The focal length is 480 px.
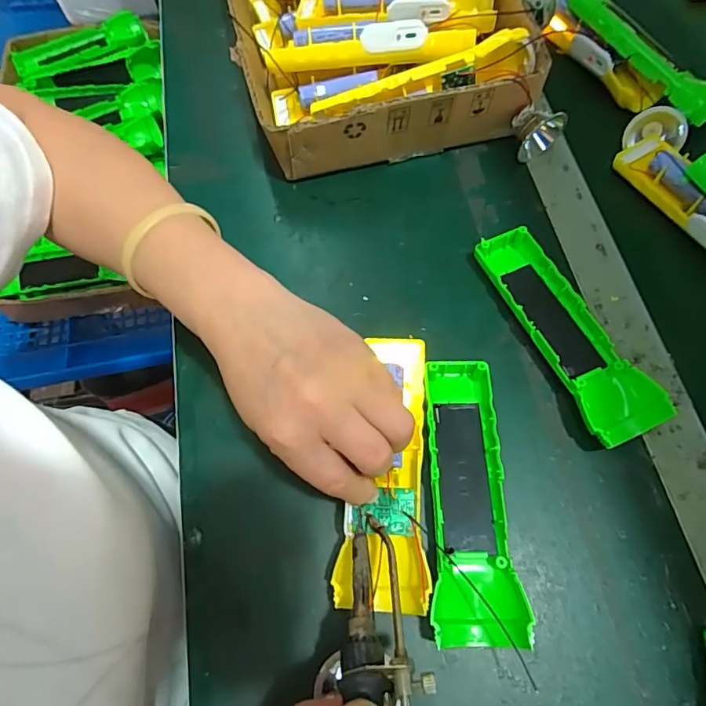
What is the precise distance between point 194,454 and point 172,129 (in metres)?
0.293

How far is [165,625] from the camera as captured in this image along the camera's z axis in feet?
0.977

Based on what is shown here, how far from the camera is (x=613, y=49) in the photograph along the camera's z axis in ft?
1.382

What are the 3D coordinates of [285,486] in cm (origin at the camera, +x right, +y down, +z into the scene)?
(-4.3, 8.6, 31.0)

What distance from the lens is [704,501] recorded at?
0.296 metres

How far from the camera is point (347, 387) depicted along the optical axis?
22.4cm

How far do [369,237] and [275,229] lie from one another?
7.5 centimetres

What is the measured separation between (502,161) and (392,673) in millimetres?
374

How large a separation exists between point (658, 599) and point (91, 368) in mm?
543

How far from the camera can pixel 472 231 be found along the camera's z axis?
15.04 inches

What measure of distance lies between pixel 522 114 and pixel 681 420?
0.255 m

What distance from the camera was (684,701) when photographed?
25.9 centimetres

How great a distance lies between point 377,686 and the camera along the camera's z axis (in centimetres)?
20.4

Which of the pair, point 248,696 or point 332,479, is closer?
point 332,479

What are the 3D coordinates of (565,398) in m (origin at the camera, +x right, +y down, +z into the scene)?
(0.143, 0.031, 0.324)

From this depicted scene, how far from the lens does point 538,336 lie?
1.061 feet

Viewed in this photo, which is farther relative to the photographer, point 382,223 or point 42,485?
point 382,223

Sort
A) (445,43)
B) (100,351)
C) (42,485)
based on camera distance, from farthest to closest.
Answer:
(100,351)
(445,43)
(42,485)

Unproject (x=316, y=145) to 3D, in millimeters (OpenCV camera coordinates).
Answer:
(-28, -157, 364)

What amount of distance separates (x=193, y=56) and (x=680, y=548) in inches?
22.27

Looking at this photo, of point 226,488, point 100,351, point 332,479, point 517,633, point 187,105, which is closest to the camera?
point 332,479

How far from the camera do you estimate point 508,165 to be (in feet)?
1.325

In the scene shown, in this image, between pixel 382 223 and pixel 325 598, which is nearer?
pixel 325 598
